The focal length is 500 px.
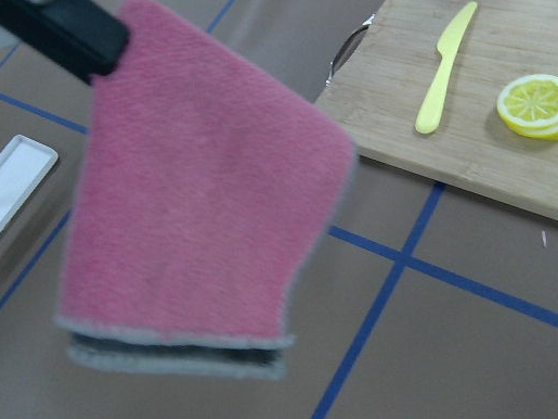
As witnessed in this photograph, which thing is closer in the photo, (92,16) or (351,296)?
(92,16)

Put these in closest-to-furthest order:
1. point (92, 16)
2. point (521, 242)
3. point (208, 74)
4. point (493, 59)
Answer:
point (92, 16) < point (208, 74) < point (521, 242) < point (493, 59)

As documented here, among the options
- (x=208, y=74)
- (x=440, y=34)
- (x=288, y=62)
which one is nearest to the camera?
(x=208, y=74)

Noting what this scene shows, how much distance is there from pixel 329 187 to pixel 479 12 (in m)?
0.40

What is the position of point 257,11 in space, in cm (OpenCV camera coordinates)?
(-3.0, -27.2, 69.5)

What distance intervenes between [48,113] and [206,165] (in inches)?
25.42

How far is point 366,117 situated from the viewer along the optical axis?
0.51m

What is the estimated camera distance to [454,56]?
1.661ft

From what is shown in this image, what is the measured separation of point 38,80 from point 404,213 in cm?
65.1

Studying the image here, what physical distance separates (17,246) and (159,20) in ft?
1.75

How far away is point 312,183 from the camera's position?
22.7 cm

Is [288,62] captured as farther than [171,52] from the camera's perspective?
Yes

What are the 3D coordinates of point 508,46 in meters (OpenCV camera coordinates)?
(0.225, -0.160, 0.495)

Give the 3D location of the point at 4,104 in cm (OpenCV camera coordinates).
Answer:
(-44.6, -17.0, 81.3)

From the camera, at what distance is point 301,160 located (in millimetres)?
223

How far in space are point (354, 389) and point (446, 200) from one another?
18.4cm

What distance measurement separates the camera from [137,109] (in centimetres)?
19.2

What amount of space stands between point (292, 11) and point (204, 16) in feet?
0.47

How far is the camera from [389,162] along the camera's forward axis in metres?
0.49

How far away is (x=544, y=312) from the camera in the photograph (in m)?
0.38

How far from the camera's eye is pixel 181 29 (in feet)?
0.64

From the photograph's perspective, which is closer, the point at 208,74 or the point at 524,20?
the point at 208,74

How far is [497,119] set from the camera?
0.46 meters
